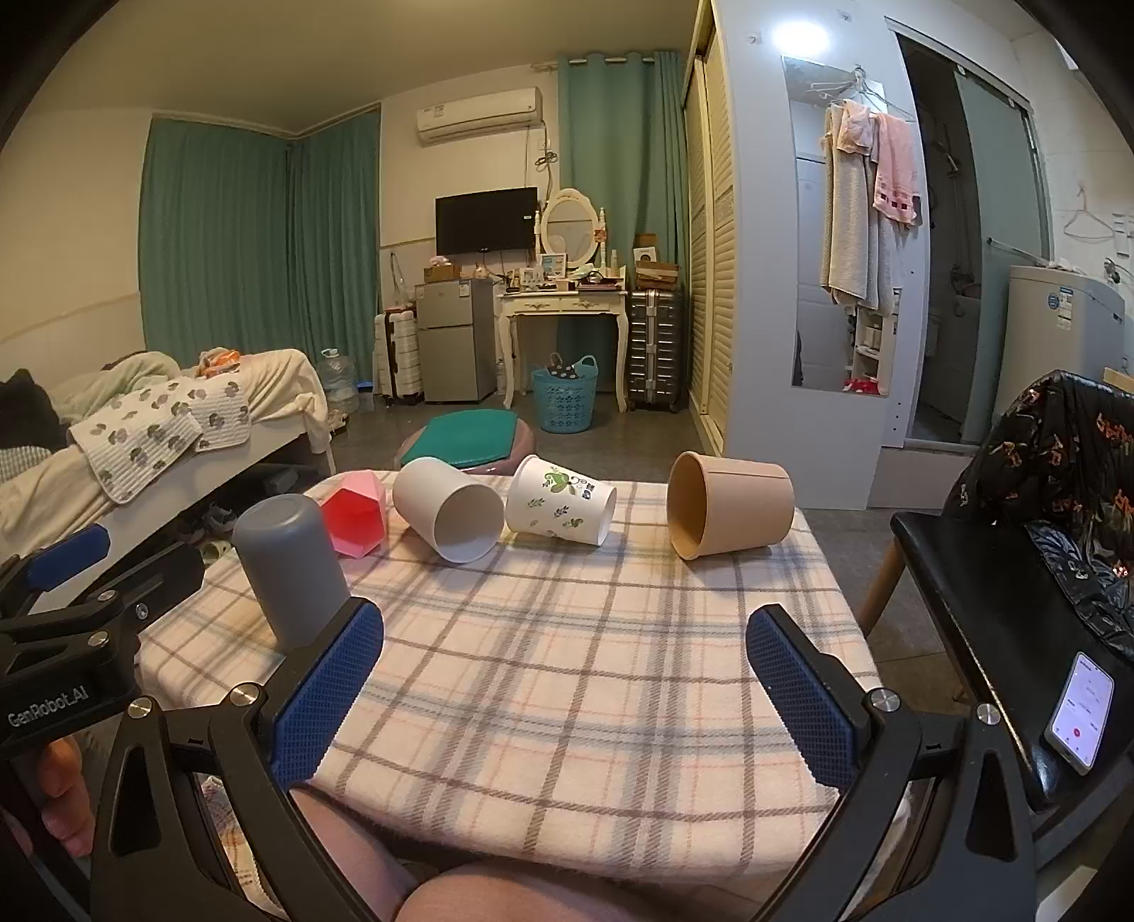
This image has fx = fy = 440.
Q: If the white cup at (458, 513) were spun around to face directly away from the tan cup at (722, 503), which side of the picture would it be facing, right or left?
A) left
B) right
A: A
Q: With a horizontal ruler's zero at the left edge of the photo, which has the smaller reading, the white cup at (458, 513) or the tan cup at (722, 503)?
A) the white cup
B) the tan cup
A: A
